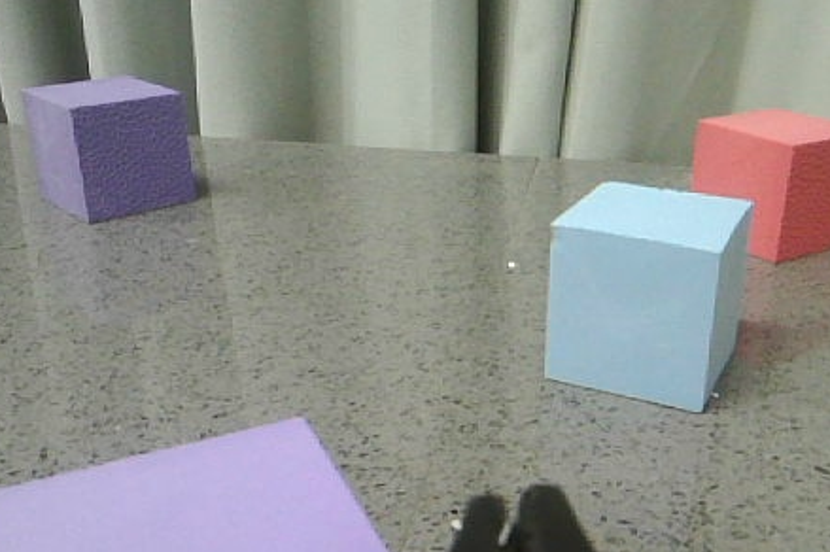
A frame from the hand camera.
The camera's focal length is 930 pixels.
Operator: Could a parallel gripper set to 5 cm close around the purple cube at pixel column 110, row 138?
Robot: no
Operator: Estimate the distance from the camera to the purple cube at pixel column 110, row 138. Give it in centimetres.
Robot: 47.7
